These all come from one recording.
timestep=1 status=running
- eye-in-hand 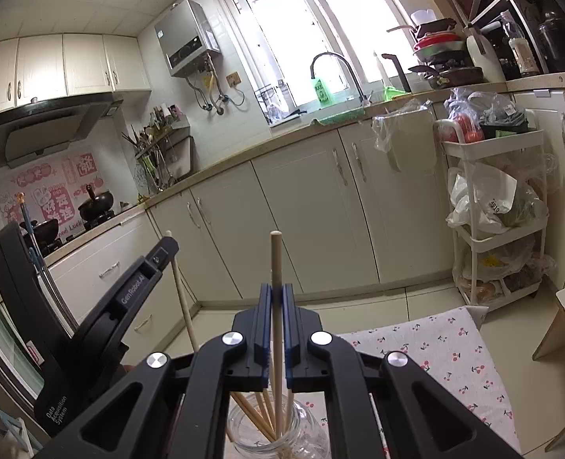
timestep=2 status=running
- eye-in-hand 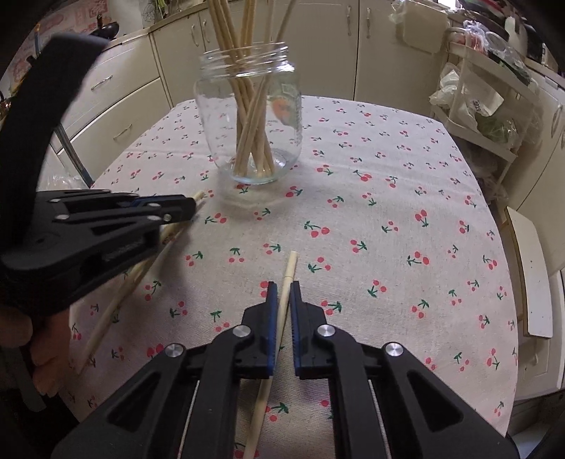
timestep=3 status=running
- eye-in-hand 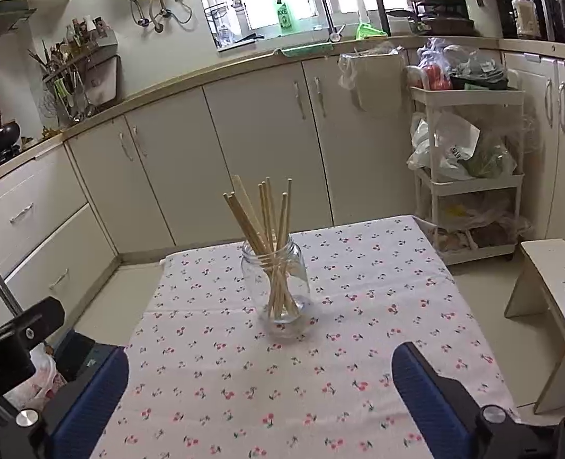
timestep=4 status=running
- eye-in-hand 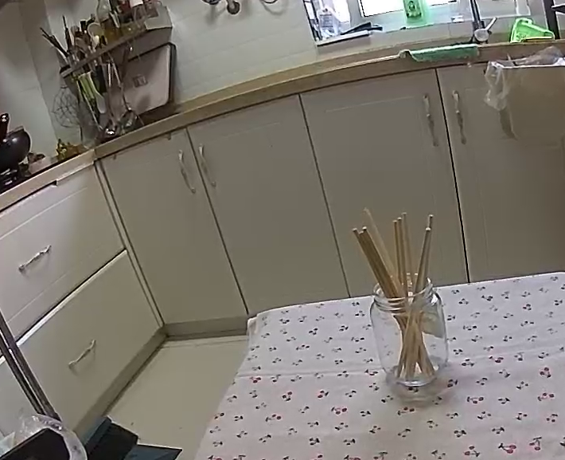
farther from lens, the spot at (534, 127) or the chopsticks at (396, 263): the spot at (534, 127)
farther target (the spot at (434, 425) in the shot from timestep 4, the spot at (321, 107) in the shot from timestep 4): the spot at (321, 107) in the shot from timestep 4
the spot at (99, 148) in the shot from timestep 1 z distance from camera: 1.5 metres
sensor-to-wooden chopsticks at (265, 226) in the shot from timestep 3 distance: 0.4 metres
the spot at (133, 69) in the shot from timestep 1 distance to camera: 1.4 metres
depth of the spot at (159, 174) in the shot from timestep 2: 0.2 metres
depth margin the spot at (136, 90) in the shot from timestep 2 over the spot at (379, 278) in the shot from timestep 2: 0.7 metres
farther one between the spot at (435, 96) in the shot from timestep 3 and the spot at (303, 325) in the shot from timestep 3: the spot at (435, 96) in the shot from timestep 3
